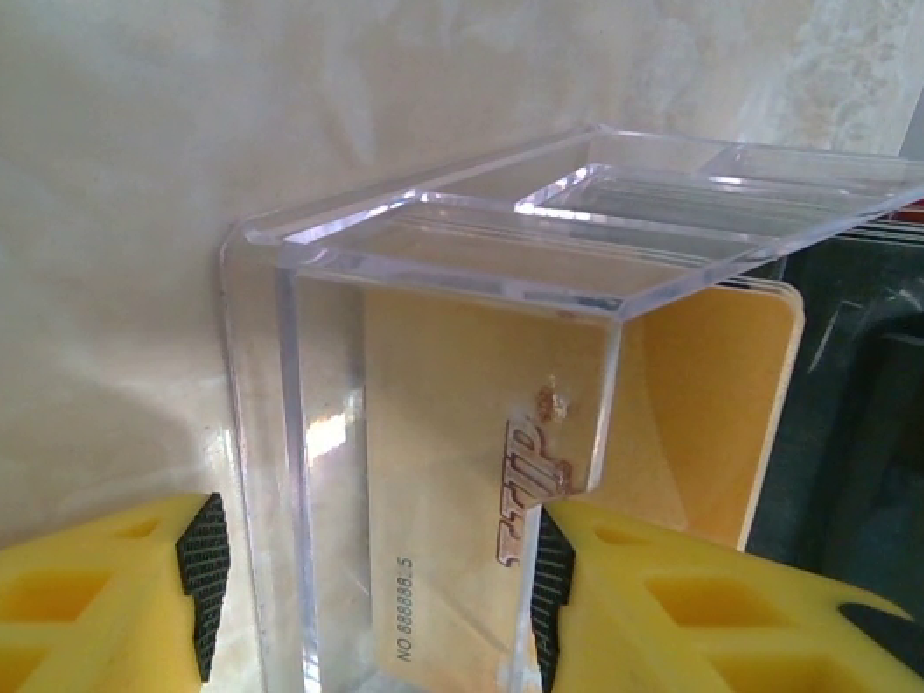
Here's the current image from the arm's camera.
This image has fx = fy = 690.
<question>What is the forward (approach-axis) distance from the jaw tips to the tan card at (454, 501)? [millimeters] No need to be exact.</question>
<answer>10 mm</answer>
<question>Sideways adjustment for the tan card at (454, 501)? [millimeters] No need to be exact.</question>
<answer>right: 12 mm</answer>
